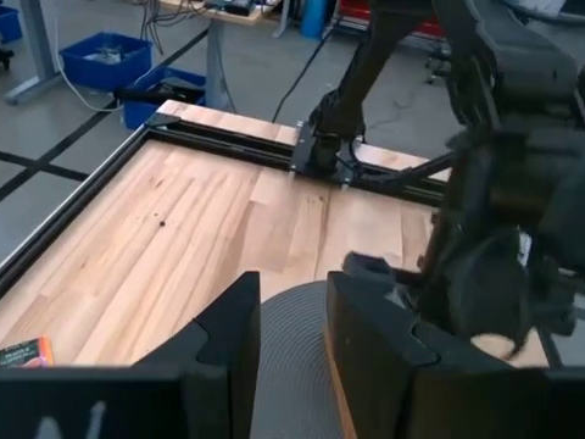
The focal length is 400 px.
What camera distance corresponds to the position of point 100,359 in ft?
1.445

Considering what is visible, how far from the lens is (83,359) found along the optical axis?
43.6 centimetres

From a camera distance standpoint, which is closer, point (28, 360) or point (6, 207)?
point (28, 360)

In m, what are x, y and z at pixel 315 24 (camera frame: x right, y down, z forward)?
(0.228, -2.050, 4.197)

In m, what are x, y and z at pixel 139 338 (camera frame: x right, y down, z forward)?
(-0.189, 0.147, 0.471)

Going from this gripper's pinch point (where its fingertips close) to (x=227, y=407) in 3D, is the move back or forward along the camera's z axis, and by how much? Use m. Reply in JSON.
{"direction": "back", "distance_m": 0.052}

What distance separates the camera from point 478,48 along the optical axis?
303mm

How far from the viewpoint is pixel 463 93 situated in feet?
1.007

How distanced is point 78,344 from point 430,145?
2827 mm

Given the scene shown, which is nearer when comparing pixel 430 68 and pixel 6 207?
pixel 6 207

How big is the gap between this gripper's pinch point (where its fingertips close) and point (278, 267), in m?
0.496

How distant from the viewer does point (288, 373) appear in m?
0.474

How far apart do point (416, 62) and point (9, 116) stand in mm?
3733

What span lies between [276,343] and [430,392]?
0.467m

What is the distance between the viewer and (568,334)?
0.323 meters

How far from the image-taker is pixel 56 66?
8.601 feet

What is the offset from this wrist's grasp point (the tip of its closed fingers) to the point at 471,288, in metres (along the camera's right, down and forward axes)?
(0.127, 0.030, 0.185)

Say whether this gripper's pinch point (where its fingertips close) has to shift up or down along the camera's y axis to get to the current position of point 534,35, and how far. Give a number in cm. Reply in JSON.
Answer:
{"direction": "up", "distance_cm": 16.2}

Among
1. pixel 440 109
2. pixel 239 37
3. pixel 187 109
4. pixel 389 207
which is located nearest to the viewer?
pixel 389 207

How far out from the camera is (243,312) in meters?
0.078

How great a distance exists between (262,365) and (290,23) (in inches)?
179.84

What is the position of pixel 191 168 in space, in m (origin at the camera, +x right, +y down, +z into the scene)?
(-0.196, -0.098, 0.753)

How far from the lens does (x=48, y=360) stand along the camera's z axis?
422 millimetres

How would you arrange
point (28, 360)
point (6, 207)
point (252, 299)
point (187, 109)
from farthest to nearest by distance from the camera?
point (6, 207) → point (187, 109) → point (28, 360) → point (252, 299)

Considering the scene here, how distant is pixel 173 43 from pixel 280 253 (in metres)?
3.412

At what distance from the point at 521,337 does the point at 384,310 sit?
250 millimetres

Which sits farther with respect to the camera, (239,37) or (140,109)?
(239,37)
